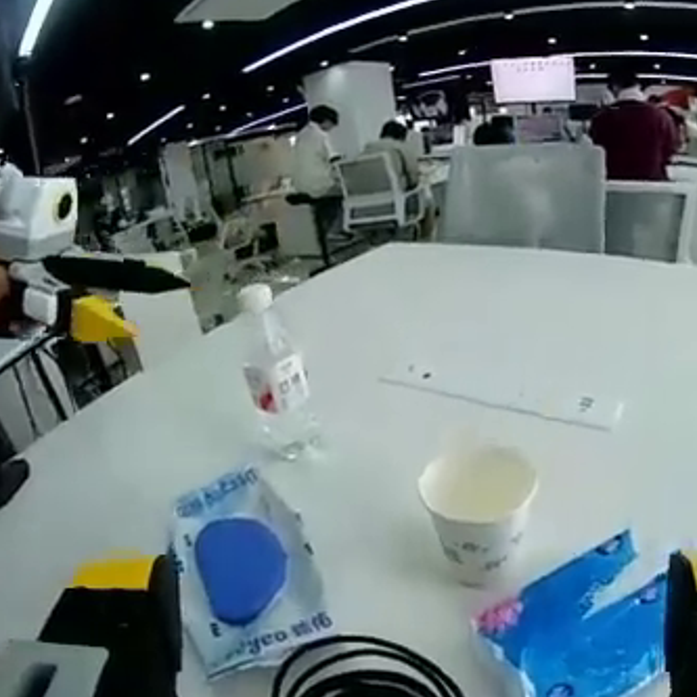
For my lab report, what is the width of the paper cup?
=> The width of the paper cup is 67 mm.
I'd like the distance from the camera to the paper cup.
=> From the lens, the paper cup is about 278 mm away.
What's the depth of the small blue packet @ 576,647 in this frame?
=> From where the picture was taken, the small blue packet @ 576,647 is about 206 mm away.
